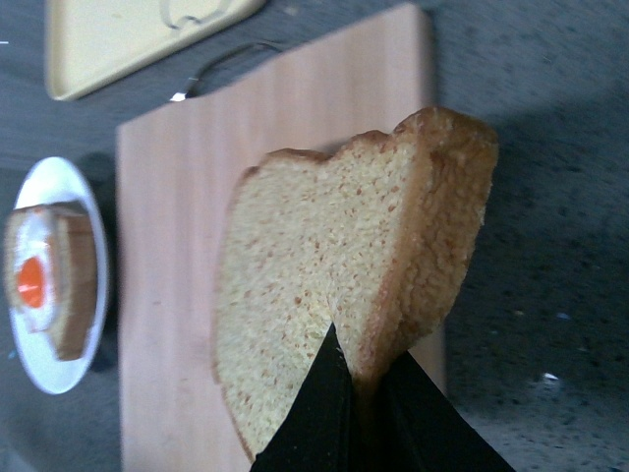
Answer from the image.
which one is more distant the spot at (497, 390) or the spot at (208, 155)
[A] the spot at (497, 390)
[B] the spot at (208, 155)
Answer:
[B]
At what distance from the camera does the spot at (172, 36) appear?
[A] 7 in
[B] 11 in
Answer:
[B]
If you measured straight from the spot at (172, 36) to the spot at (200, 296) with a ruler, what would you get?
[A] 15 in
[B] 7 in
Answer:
[B]
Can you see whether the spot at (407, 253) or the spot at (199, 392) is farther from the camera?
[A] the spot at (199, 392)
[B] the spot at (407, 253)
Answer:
[A]
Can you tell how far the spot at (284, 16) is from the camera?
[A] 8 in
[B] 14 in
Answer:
[A]
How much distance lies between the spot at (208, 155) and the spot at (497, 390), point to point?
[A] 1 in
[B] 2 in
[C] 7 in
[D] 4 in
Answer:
[C]
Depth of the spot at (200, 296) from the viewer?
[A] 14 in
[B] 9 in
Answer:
[B]
